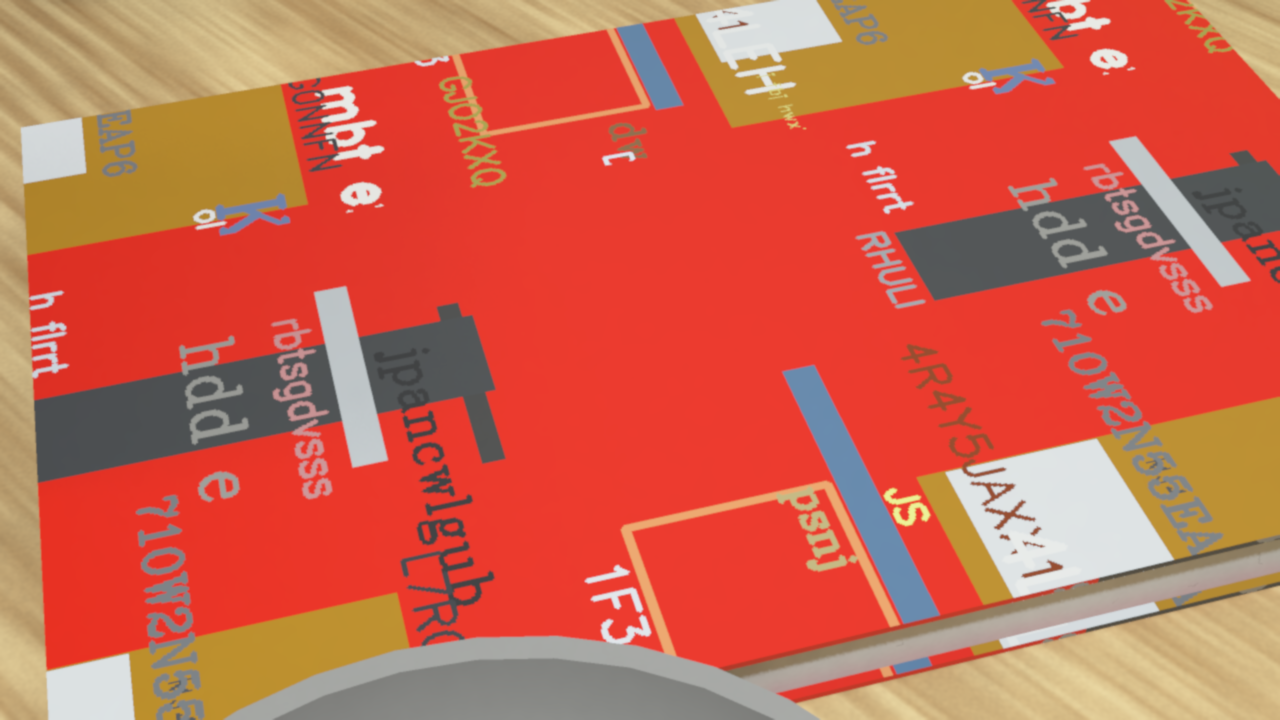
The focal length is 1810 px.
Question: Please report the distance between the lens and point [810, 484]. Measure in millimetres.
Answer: 242 millimeters or so.

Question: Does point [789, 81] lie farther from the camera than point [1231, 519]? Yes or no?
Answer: Yes.

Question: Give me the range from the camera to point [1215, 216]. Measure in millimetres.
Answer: About 281 millimeters.

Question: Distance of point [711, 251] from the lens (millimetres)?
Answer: Somewhere near 277 millimeters.

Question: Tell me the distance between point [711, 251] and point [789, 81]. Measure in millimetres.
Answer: Estimated: 47 millimeters.

